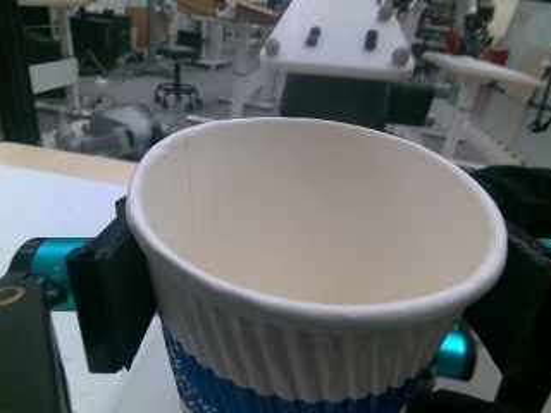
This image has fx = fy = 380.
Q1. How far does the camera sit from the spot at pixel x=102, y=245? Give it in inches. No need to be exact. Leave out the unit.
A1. 3

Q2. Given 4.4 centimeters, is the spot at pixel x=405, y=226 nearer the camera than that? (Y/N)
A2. N

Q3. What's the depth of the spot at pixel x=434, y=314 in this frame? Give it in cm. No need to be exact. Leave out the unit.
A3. 6

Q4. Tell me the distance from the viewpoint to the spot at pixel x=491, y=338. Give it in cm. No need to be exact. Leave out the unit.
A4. 8

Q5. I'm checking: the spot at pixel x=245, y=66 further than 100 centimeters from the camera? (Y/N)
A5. Y

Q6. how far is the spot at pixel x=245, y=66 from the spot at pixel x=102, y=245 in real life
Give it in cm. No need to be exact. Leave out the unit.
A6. 282

